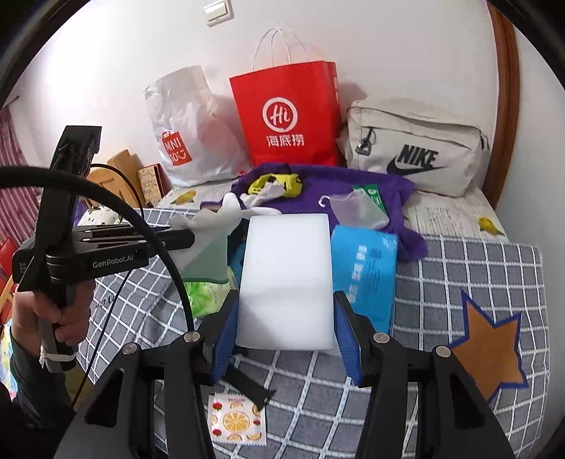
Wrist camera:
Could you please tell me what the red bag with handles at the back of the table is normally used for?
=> It is normally used for carrying shopping or other items.
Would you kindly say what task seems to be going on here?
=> Handling assorted items on a table
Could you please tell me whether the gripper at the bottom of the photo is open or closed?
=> It is partly open, with its two fingers on either side of a white rectangular object.
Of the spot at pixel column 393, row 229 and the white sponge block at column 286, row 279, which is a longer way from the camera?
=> the spot at pixel column 393, row 229
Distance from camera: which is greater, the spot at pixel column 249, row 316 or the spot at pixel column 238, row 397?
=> the spot at pixel column 238, row 397
